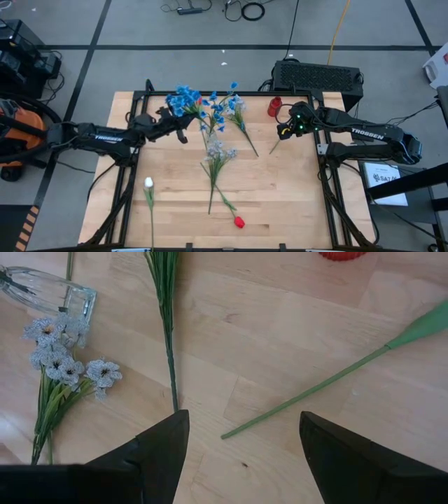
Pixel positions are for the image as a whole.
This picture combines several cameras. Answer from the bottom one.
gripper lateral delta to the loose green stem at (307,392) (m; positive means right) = 0.065
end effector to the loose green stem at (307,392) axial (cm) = 9.6
